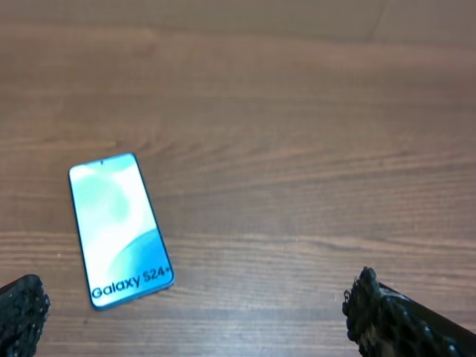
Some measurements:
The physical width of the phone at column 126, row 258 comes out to 2.9in.
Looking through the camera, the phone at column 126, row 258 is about 11.6in away.
